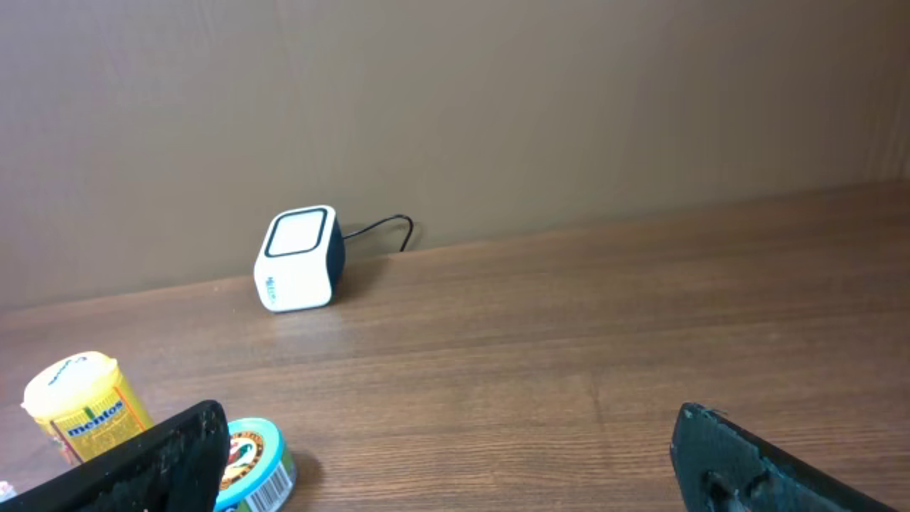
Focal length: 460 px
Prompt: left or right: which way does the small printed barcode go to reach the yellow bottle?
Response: left

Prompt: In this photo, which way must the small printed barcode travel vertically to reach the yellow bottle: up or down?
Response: up

